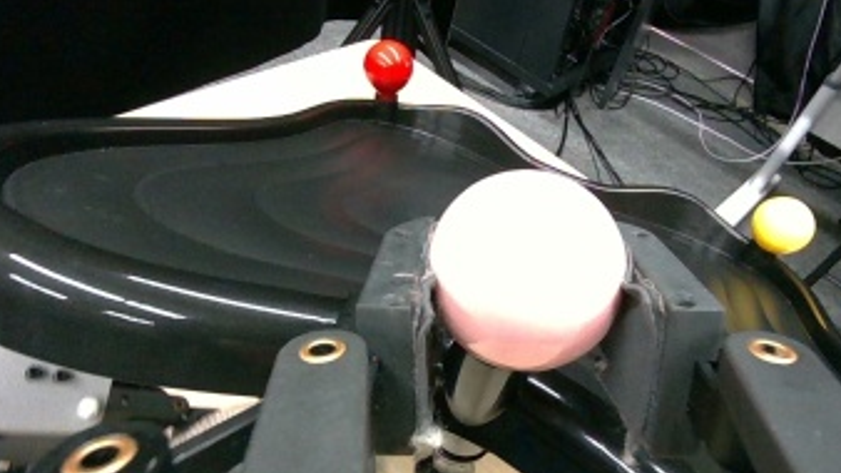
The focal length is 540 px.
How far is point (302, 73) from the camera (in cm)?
54.9
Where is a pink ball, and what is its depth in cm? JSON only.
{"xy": [528, 262], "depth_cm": 8.1}
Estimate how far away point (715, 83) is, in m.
2.069
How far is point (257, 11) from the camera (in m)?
1.354
